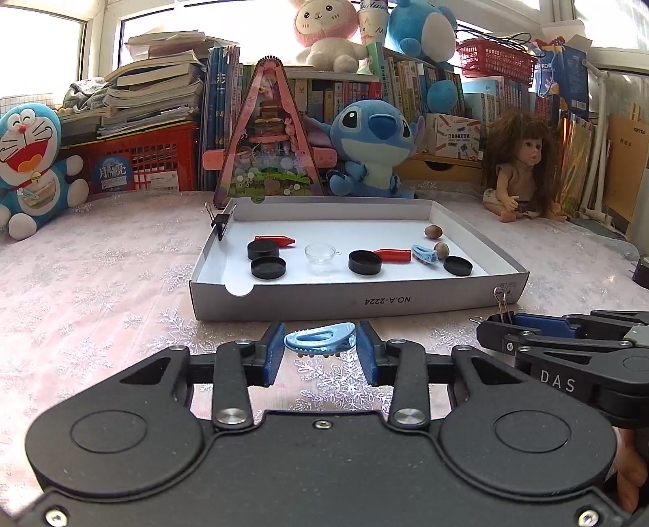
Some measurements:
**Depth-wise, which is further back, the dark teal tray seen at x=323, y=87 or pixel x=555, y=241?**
Can't see any dark teal tray

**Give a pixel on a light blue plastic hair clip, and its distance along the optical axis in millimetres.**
x=321, y=339, 148 millimetres

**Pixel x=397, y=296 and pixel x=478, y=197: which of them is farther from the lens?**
pixel x=478, y=197

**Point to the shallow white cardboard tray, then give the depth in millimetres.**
x=357, y=298, 219 millimetres

